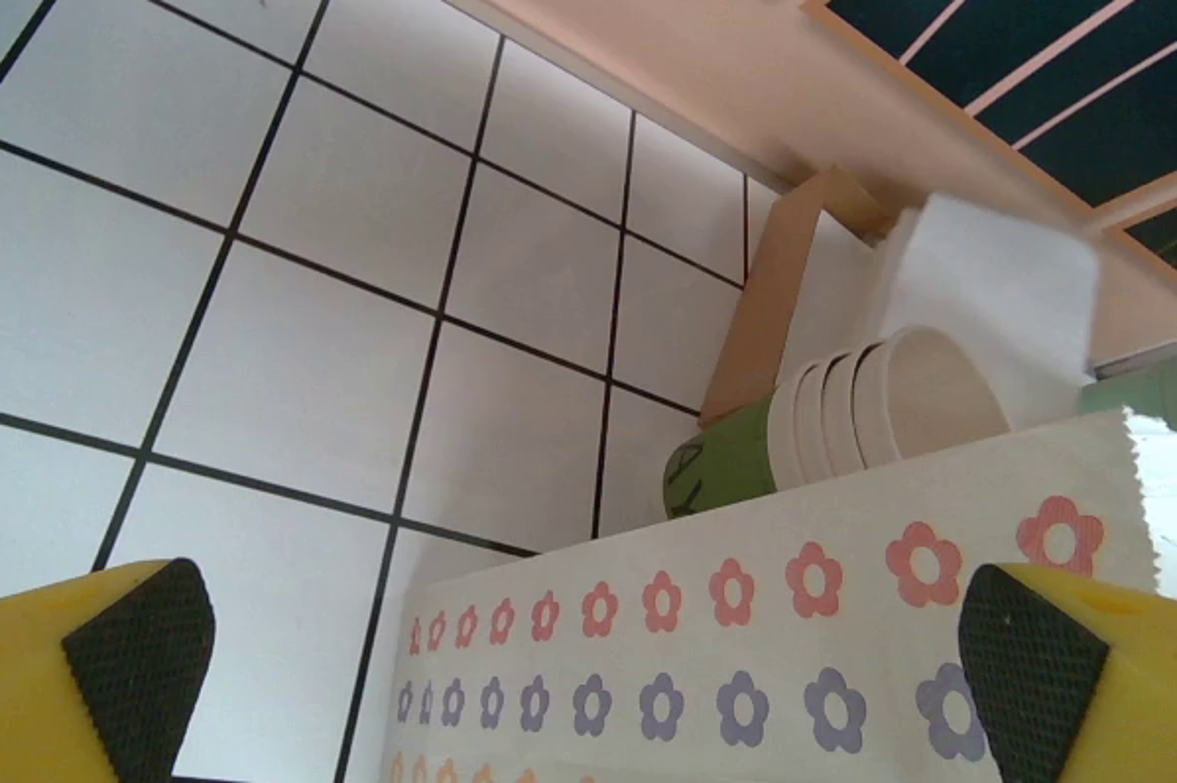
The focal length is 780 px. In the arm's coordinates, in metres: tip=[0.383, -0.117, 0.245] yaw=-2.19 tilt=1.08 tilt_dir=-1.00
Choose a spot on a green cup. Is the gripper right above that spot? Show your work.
Green cup: at (727, 459)
Going straight down, the gripper lands at: (193, 682)
Gap right in the image ~ 0.193 m
Gap up in the image ~ 0.096 m
Image right, in the arm's axes = (cos(yaw), sin(yaw)) = (cos(-2.19), sin(-2.19)) = (-0.580, -0.814)
Image up, in the arm's axes = (-sin(yaw), cos(yaw)) = (0.814, -0.580)
Move = gap right * image right + gap up * image up = 0.193 * (-0.580, -0.814) + 0.096 * (0.814, -0.580) = (-0.034, -0.213) m
Target = tip + move = (0.383, -0.117) + (-0.034, -0.213) = (0.349, -0.330) m
Distance to move = sqrt((-0.034)**2 + (-0.213)**2) = 0.216 m
Lined up (within 0.02 m)? 0.216 >= 0.02, so no
